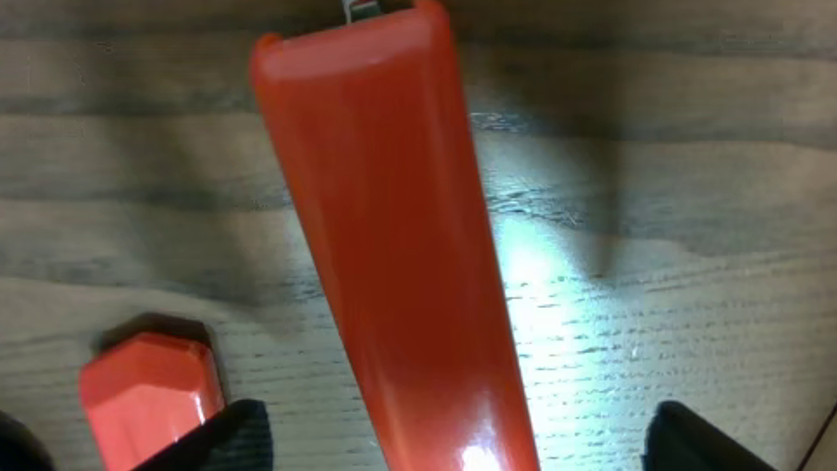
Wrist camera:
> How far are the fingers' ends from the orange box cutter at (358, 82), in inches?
2.4 inches
